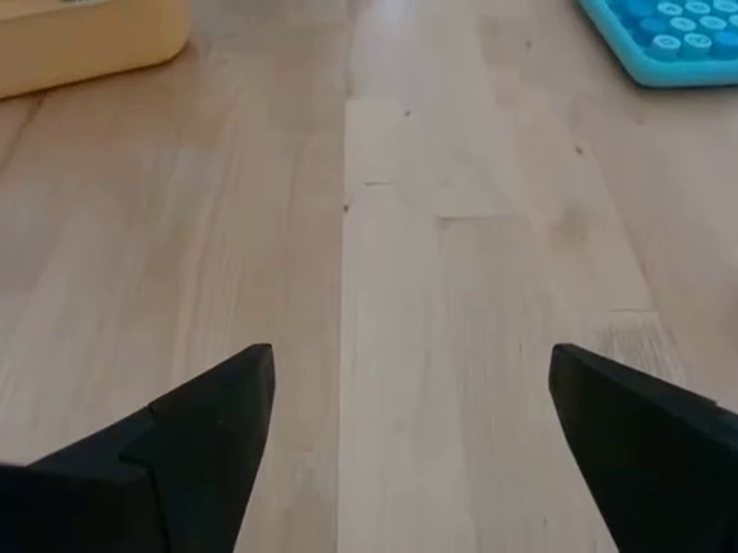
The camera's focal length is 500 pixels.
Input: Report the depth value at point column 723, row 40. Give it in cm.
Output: 29.7 cm
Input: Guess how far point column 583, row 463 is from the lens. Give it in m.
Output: 0.093 m
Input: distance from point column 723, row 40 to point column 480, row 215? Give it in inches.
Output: 7.7 in
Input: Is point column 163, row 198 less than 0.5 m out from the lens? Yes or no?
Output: Yes
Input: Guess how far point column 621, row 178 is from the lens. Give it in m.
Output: 0.268 m
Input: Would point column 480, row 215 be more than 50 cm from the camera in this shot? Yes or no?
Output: No
